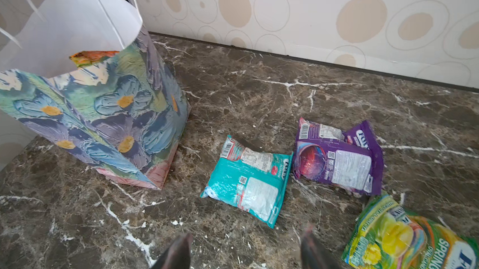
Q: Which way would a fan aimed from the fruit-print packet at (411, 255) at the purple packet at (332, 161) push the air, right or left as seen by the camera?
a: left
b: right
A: a
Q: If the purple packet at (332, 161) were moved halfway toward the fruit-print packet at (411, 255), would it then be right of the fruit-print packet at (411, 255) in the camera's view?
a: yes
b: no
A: b
